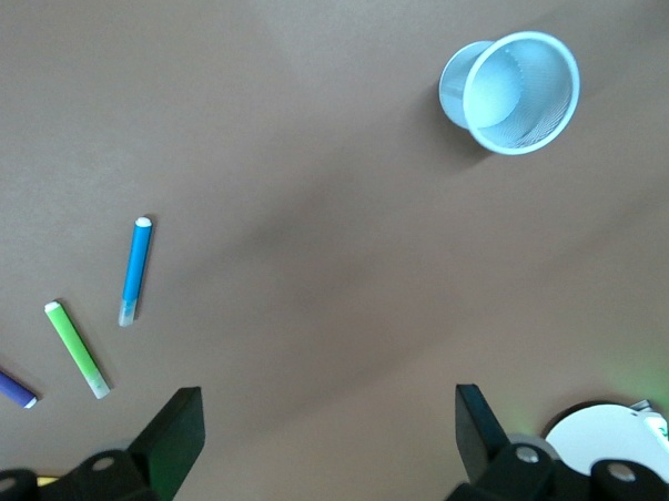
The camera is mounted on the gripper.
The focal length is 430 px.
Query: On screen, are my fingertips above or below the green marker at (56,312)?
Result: Below
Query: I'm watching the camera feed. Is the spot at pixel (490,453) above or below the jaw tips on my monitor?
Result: Below
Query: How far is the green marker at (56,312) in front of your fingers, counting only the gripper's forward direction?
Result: Approximately 12.0 inches
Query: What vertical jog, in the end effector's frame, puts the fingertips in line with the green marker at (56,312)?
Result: Down: 2.3 inches
